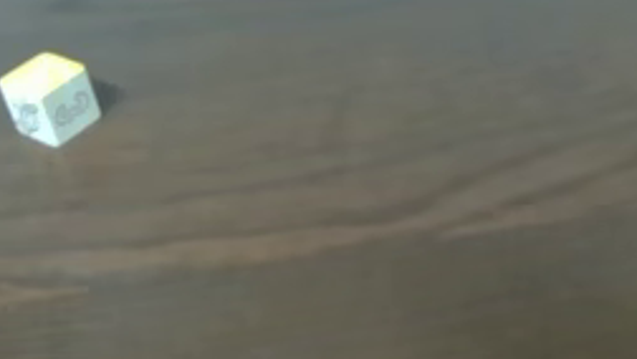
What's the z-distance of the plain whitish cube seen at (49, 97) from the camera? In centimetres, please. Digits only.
37.9

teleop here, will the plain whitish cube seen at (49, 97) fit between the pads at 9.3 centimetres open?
Yes

